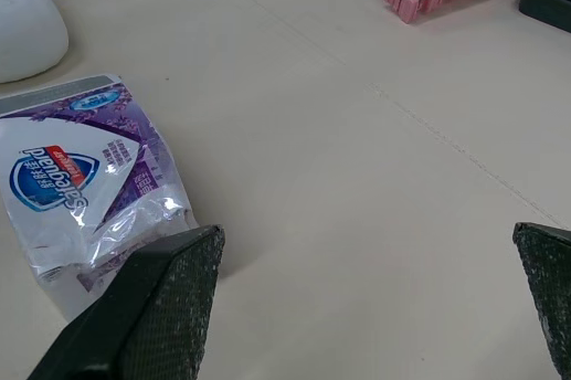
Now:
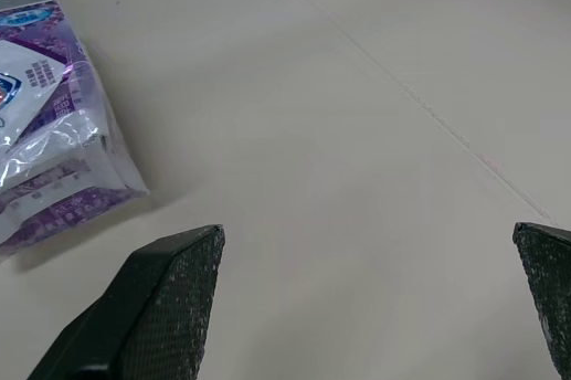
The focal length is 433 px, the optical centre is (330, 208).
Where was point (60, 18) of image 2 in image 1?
[128, 99]
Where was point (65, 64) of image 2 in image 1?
[139, 142]
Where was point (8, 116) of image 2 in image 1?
[91, 195]
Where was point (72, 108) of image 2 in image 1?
[154, 185]
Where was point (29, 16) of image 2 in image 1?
[100, 98]
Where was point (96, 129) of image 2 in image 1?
[180, 204]
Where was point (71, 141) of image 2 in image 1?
[157, 217]
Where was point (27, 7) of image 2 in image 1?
[96, 90]
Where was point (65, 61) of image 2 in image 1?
[139, 139]
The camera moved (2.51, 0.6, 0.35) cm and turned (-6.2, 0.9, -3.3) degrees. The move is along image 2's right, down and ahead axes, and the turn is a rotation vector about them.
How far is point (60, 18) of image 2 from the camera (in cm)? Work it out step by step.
Same point in image 1: (128, 99)
Lens distortion: small
Corrected for the turn = (128, 99) rotated by (6.2, -0.9, 3.3) degrees = (121, 34)
Disparity in x = 121 - 60 = 61 px
Pixels from centre = 121 - 330 = -209 px
Depth = (focal length × move right - pixels from centre × move ahead) / disparity = (433 × 2.51 - (-209) × 0.35) / 61 = (1086.83 - (-73.15)) / 61 = 1159.98 / 61 = 19.0 cm
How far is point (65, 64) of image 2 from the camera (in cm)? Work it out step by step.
Same point in image 1: (139, 142)
Lens distortion: small
Corrected for the turn = (139, 142) rotated by (6.2, -0.9, 3.3) degrees = (132, 81)
Disparity in x = 132 - 65 = 67 px
Pixels from centre = 132 - 330 = -198 px
Depth = (focal length × move right - pixels from centre × move ahead) / disparity = (433 × 2.51 - (-198) × 0.35) / 67 = (1086.83 - (-69.3)) / 67 = 1156.13 / 67 = 17.3 cm
